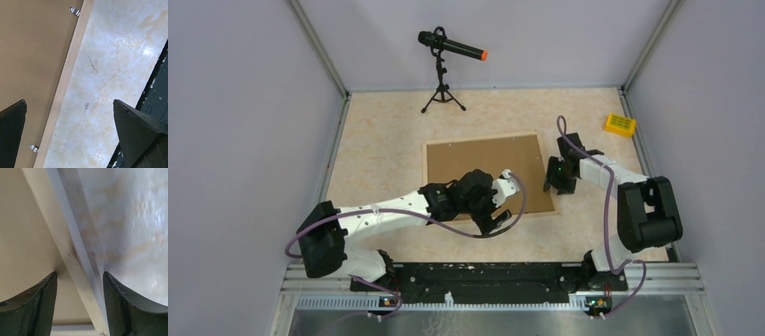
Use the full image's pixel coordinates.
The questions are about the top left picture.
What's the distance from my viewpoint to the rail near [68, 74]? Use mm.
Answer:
Around 249mm.
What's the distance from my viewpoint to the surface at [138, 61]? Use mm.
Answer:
Around 258mm.
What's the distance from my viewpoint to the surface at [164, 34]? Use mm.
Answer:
Around 257mm.
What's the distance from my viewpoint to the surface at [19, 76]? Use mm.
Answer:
Around 242mm.
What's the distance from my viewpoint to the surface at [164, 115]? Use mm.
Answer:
Around 269mm.
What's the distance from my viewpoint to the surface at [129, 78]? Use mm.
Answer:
Around 260mm.
